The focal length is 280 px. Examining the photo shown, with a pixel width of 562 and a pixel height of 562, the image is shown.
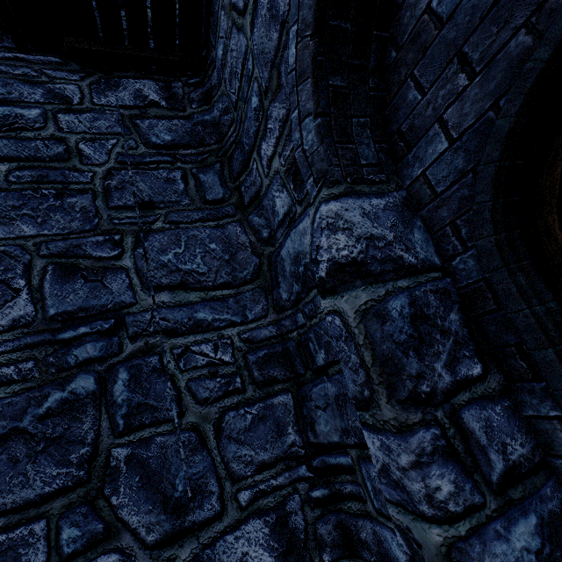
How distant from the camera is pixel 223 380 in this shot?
2.62m

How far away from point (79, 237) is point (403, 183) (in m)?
2.91

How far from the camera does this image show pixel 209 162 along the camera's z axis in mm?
3502

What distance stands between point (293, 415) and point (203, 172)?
9.60 feet

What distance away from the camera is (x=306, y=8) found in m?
1.66

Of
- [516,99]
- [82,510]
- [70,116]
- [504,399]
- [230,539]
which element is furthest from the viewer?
[70,116]

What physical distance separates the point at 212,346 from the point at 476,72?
269 cm

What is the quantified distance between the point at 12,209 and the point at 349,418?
353 centimetres

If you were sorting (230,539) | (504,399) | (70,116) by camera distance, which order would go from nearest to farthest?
(504,399), (230,539), (70,116)

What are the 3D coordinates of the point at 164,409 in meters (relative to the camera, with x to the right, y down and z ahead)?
(-0.99, 1.09, 2.39)

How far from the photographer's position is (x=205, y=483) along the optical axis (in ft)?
7.50

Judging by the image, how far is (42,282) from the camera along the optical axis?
2.47 metres

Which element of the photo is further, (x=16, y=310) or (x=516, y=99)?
(x=16, y=310)

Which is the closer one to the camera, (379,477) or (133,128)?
(379,477)

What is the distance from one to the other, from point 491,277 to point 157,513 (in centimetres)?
276

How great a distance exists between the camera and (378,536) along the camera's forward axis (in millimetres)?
2113

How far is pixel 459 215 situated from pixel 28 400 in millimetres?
3276

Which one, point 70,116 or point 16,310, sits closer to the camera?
point 16,310

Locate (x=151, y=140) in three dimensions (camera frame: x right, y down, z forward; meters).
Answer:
(-1.57, -1.70, 3.40)

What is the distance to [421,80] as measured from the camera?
1703 mm

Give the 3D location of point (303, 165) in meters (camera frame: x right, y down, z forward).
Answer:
(0.16, -0.83, 2.01)

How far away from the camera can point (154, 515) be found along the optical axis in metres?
2.11

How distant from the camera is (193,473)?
2.29 meters
